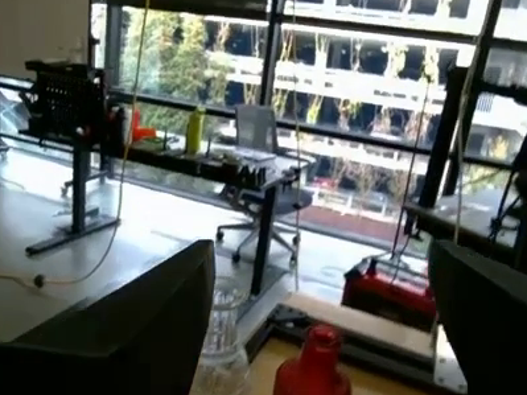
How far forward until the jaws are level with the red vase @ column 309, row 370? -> 0.154 metres.
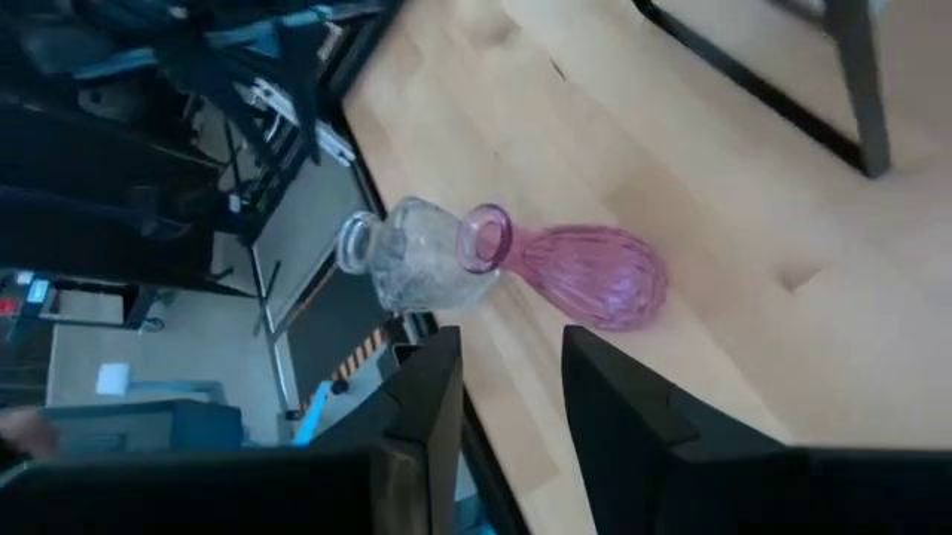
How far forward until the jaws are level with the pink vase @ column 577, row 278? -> 0.153 metres.
